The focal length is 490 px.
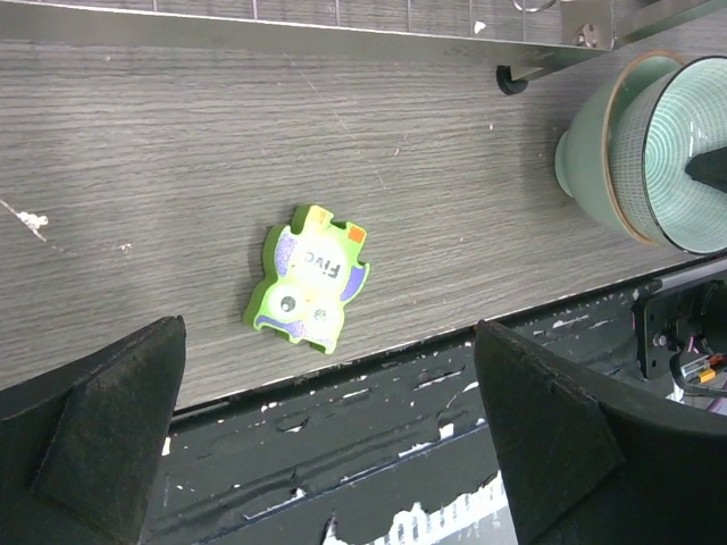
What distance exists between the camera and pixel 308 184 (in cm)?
26.4

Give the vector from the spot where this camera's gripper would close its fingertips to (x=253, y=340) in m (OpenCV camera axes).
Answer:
(-0.047, 0.017, 0.105)

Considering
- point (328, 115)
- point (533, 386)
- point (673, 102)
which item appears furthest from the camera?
point (673, 102)

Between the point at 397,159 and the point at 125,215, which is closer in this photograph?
the point at 125,215

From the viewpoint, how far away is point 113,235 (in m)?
0.217

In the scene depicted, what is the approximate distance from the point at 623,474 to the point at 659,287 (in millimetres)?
424

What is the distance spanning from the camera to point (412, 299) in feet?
0.999

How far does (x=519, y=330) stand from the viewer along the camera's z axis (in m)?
0.353

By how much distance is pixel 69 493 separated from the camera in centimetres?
8.2

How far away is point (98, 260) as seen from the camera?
21.4 cm

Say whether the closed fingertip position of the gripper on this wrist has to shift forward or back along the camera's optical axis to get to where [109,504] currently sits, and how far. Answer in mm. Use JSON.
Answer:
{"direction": "back", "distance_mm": 52}

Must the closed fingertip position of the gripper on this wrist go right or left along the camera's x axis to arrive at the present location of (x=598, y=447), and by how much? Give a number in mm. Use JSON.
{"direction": "right", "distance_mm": 49}

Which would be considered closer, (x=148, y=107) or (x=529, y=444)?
(x=529, y=444)

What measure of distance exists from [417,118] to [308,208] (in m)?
0.099

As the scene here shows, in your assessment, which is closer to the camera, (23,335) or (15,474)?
(15,474)

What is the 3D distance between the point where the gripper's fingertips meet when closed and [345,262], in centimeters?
11.1

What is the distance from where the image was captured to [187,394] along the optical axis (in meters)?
0.239

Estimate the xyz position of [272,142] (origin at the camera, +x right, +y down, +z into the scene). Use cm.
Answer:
(-4.8, -6.7, 25.2)

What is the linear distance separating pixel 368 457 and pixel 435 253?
5.14 inches

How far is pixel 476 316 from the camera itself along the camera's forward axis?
1.091 feet

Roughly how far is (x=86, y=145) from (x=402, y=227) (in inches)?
6.78

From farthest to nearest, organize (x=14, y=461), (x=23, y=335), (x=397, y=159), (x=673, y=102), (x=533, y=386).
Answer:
(x=673, y=102), (x=397, y=159), (x=23, y=335), (x=533, y=386), (x=14, y=461)

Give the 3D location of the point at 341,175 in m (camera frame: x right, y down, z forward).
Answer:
(-0.013, -0.054, 0.274)

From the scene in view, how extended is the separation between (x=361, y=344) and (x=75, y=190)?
0.168 metres

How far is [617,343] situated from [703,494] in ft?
1.281

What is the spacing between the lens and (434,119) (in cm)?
30.4

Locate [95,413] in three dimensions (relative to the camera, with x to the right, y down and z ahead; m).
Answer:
(-0.052, 0.027, 0.092)
